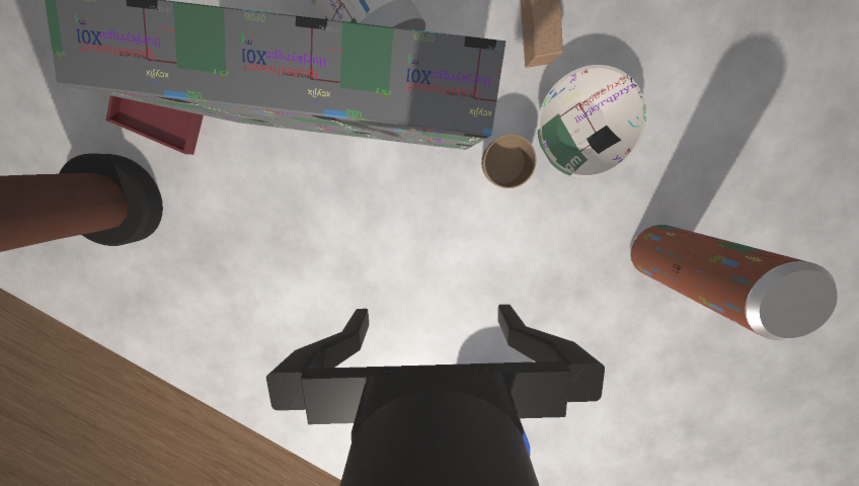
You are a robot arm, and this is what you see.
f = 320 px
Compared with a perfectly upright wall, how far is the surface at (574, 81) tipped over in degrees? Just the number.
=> 46
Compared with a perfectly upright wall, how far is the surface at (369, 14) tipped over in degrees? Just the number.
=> 87
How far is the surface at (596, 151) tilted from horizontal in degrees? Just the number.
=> 39
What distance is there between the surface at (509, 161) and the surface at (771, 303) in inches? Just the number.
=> 8
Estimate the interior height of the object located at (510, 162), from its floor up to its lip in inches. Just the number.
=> 1
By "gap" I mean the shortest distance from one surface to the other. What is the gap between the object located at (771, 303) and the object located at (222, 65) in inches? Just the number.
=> 7
